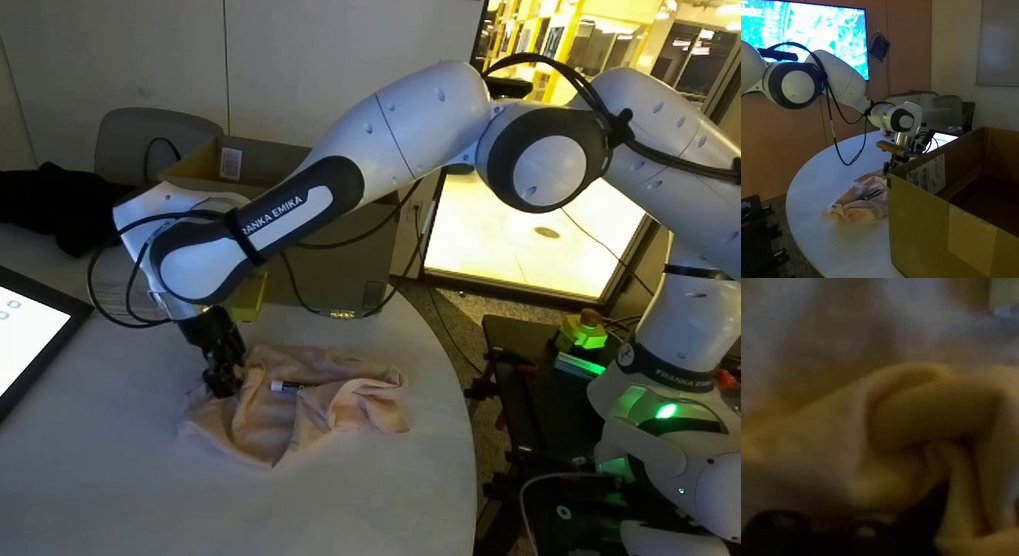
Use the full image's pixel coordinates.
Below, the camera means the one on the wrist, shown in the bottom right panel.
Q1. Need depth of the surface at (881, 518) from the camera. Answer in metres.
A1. 0.143 metres

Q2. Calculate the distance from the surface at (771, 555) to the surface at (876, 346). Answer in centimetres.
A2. 6.7 centimetres

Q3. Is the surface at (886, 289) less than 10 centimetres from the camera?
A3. nope

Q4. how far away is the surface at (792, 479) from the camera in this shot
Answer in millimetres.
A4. 140 millimetres

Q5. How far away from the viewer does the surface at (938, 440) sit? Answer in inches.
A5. 5.7 inches

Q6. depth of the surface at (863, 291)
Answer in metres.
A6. 0.153 metres

